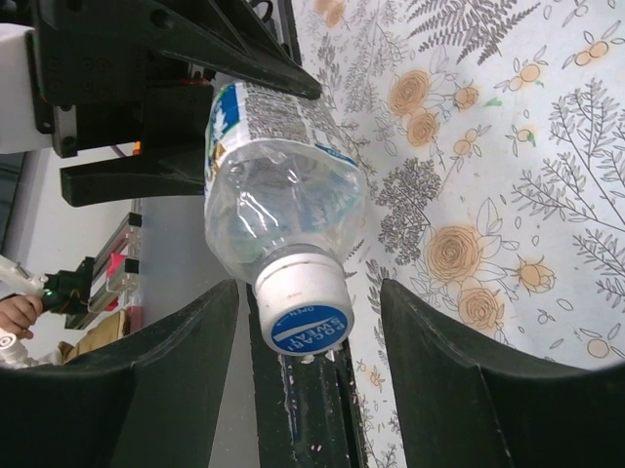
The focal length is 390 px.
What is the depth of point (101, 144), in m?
0.224
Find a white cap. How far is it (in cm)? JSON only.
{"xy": [303, 296], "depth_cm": 11.3}
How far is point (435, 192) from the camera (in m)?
0.284
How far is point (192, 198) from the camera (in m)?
0.628
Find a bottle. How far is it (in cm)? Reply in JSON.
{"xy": [285, 205], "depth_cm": 13.8}
